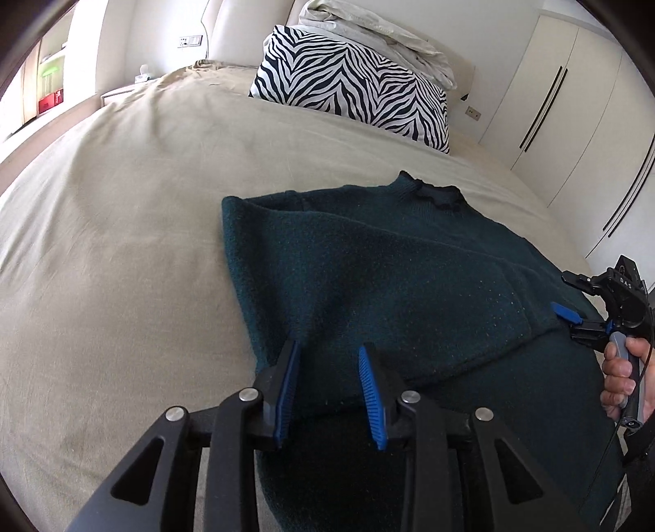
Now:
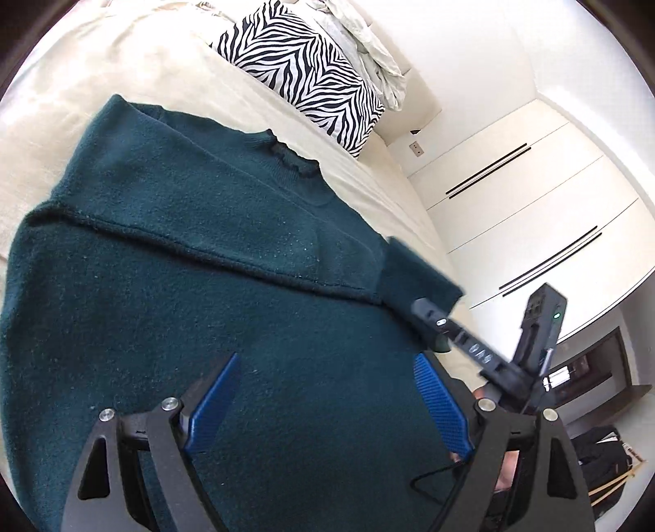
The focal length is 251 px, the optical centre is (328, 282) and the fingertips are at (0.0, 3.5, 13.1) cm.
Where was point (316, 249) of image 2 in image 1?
[517, 297]
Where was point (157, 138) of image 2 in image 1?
[332, 238]
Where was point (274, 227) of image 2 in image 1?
[477, 292]
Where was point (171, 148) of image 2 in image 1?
[355, 246]
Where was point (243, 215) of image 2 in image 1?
[457, 296]
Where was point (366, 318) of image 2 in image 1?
[565, 341]
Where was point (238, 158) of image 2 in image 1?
[404, 223]
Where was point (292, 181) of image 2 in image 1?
[450, 222]
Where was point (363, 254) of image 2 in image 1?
[535, 280]
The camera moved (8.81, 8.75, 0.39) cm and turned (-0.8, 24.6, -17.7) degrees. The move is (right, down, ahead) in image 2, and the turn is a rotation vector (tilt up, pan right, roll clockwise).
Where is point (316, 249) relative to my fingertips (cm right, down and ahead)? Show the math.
Same point in image 1: (517, 297)
Lens distortion: too large to triangulate
Depth ≈ 26.7 cm
Right of the camera = (x - centre x) × depth / focal length = (316 - 328) × 26.7 / 251 = -1.3 cm
Down from the camera = (y - centre y) × depth / focal length = (249 - 282) × 26.7 / 251 = -3.5 cm
Offset = (right, down, depth) - fingertips = (-1.3, -3.5, 26.7) - (0.0, 3.5, 13.1) = (-1.3, -7.0, 13.6) cm
Between the fingers? no
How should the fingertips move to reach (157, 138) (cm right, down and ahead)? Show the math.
Same point in image 1: (332, 238)
Lens distortion: too large to triangulate
Depth ≈ 16.0 cm
Right of the camera ≈ -15.5 cm
Down from the camera ≈ -13.1 cm
Offset = (right, down, depth) - fingertips = (-15.5, -13.1, 16.0) - (0.0, 3.5, 13.1) = (-15.5, -16.6, 2.9) cm
Between the fingers? no
